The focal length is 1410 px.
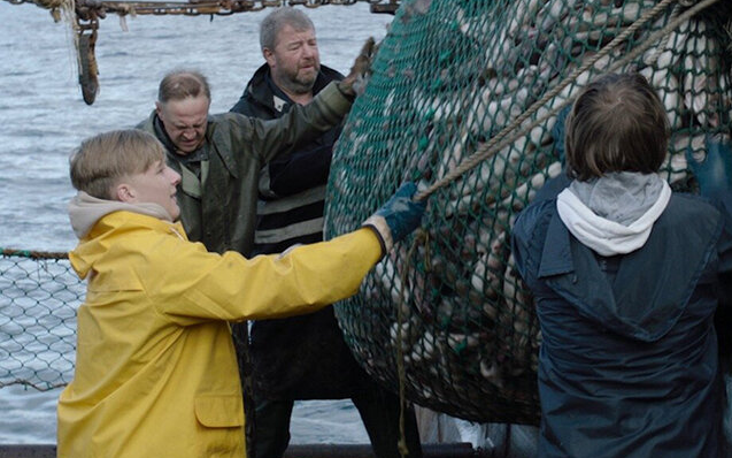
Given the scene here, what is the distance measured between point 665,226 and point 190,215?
2.12 meters

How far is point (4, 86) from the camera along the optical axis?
48417 mm

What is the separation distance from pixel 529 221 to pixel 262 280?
23.5 inches

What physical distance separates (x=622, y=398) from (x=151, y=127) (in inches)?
86.8

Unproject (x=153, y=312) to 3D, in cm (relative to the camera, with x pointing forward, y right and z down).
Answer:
(315, -47, 19)

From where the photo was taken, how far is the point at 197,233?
463cm

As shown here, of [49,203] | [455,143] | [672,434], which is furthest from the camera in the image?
[49,203]

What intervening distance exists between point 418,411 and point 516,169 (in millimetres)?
5537

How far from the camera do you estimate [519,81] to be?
11.1 feet

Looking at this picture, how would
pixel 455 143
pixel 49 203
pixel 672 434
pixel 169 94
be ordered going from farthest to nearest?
pixel 49 203 > pixel 169 94 > pixel 455 143 > pixel 672 434

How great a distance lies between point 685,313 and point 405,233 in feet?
2.51

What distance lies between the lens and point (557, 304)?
291cm

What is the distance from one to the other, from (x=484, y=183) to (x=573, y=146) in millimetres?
542

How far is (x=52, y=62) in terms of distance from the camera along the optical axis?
64.4 m

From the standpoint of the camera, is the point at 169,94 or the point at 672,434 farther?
the point at 169,94

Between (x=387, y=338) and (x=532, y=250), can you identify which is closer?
(x=532, y=250)

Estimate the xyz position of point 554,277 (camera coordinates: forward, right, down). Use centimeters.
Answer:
(288, 39, 10)

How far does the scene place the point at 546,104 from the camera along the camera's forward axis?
10.7 feet

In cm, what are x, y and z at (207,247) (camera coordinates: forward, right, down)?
(471, -53, 6)

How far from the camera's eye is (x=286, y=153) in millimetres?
4967

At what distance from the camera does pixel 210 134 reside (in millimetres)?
4576

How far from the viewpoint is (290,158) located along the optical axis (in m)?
4.99

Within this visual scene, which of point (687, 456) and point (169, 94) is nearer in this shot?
point (687, 456)
